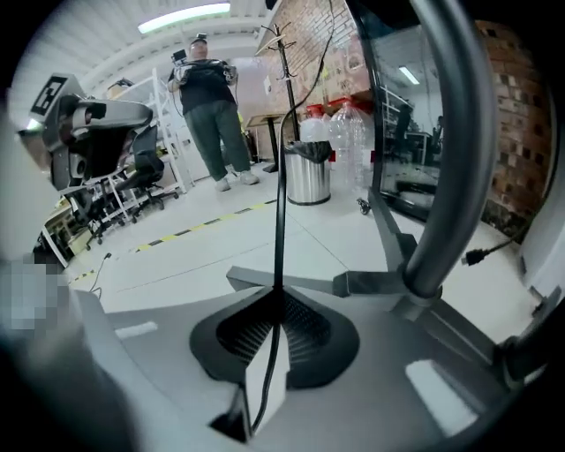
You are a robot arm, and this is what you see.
As for the surface at x=320, y=251 and the surface at x=244, y=239, the farther away is the surface at x=244, y=239.
The surface at x=274, y=237 sits 43.5 centimetres from the camera.
Between the surface at x=350, y=172 and the surface at x=219, y=115, the nearer to the camera turns out to be the surface at x=350, y=172.
The camera sees the surface at x=355, y=168 at a depth of 53.4 centimetres.
The surface at x=355, y=168 and the surface at x=244, y=239 sit about 55.8 centimetres from each other.
